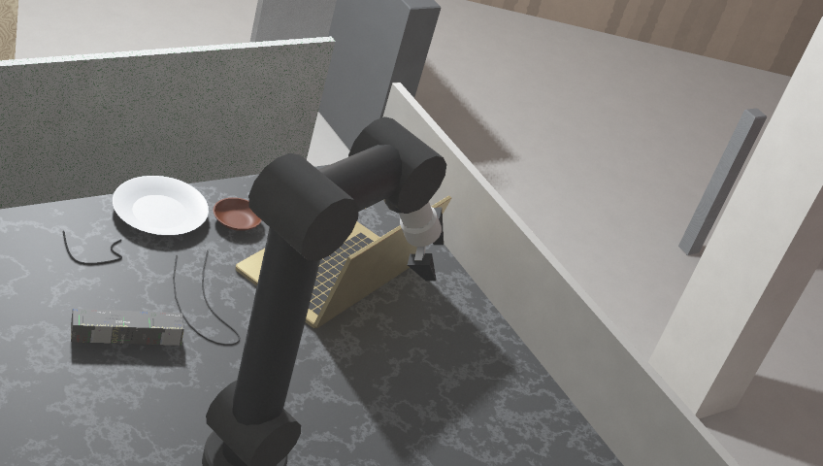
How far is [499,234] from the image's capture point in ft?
8.068

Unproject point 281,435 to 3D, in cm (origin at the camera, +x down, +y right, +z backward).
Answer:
(31.3, -20.1, -193.6)

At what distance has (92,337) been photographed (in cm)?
215.1

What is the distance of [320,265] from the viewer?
96.62 inches

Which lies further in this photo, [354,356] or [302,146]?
[302,146]

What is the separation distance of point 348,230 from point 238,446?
433mm

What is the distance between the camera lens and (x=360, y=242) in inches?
100.05

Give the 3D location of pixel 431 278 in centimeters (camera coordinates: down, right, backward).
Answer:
(7.4, 3.3, -205.7)

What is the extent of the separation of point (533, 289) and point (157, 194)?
2.543 ft

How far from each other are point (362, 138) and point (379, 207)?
0.791 m

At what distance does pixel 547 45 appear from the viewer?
5.539 m

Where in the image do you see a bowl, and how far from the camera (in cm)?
(236, 214), 252.7 cm

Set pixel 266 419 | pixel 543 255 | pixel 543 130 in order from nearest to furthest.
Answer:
pixel 266 419
pixel 543 255
pixel 543 130

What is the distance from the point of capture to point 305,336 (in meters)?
2.303

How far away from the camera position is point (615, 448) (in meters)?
2.258

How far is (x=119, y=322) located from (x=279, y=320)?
1.609 ft

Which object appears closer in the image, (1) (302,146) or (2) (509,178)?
(1) (302,146)

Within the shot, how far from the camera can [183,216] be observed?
97.69 inches
